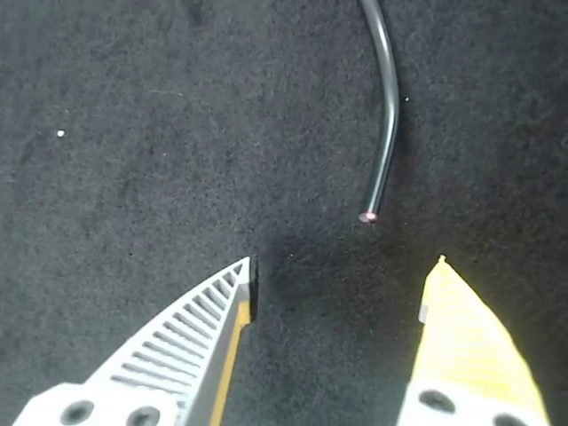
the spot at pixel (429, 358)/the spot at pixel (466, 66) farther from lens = spot at pixel (466, 66)
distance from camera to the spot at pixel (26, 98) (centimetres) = 13.2
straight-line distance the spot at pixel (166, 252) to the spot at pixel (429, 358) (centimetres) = 8.3
